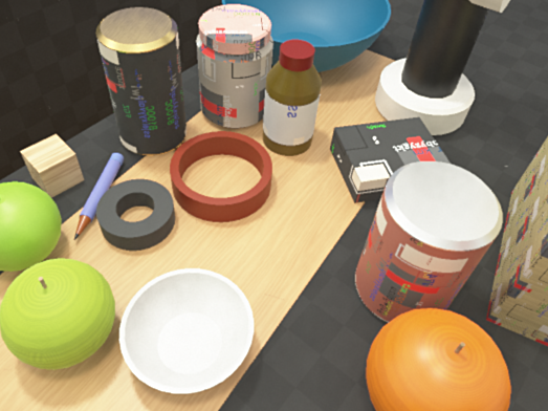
<question>What's farther from the viewpoint: the bowl at x=313, y=8 or the spot at pixel x=204, y=47? Tell me briefly.</question>
<answer>I'd go with the bowl at x=313, y=8.</answer>
<question>Along the viewing direction, how far away is the bottle at x=291, y=100? Tell me briefly.</question>
<answer>Maybe 429 mm.</answer>
<question>how far away is the spot at pixel x=382, y=410 from the camera in this shot
Tell me briefly.</question>
<answer>The camera is 294 mm from the spot at pixel x=382, y=410.</answer>
<question>What depth does the camera see the can at x=425, y=238 at? Tell me briefly.</question>
<answer>Looks like 293 mm.</answer>
<question>Say the depth of the spot at pixel x=61, y=102. Tell me briefly.</question>
<answer>That's 824 mm.</answer>
<question>Tell me how far into the scene the spot at pixel x=378, y=66 sits, measured from the camera. Tell me briefly.</question>
<answer>The spot at pixel x=378, y=66 sits about 591 mm away.</answer>
